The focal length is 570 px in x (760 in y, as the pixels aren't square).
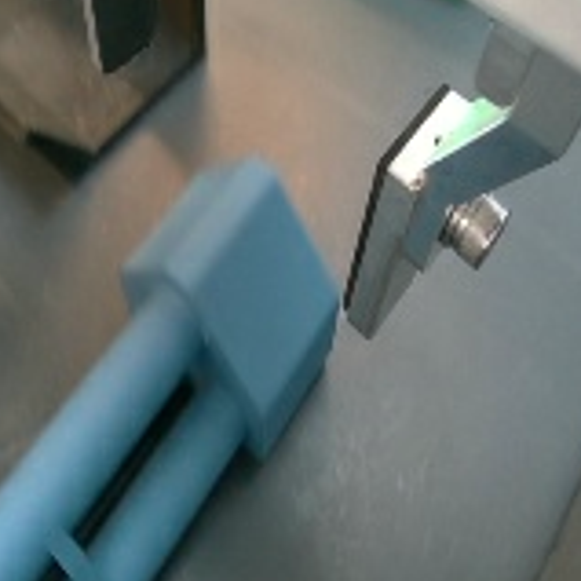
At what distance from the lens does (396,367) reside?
219 millimetres

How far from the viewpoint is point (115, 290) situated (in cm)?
22.2

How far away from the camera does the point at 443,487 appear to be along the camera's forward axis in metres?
0.20

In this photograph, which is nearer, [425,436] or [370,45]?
[425,436]

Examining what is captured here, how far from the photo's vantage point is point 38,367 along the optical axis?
0.20m

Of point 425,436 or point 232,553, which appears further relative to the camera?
point 425,436

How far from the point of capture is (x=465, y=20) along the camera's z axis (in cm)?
31.1

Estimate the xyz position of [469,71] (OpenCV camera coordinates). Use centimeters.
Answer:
(8.7, -8.2, 29.3)

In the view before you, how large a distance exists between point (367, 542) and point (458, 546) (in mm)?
29

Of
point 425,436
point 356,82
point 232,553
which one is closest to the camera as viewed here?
point 232,553

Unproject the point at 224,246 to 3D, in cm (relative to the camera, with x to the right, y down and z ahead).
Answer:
(-1.9, -0.9, 16.2)

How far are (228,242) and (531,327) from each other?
130 millimetres

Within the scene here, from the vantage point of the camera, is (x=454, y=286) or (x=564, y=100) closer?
(x=564, y=100)

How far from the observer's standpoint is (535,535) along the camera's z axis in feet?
0.65

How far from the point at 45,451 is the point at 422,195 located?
4.08 inches

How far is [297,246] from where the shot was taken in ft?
0.58

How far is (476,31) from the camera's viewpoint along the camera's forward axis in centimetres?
30.8

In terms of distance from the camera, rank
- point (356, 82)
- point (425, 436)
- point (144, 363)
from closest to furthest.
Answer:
point (144, 363) → point (425, 436) → point (356, 82)

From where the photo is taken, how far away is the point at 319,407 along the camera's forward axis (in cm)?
20.9

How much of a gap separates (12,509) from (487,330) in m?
0.17

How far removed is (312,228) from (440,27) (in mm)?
125

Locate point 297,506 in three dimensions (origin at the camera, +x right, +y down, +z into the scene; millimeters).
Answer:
(2, 54, 193)

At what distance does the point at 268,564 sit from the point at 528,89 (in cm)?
13.4
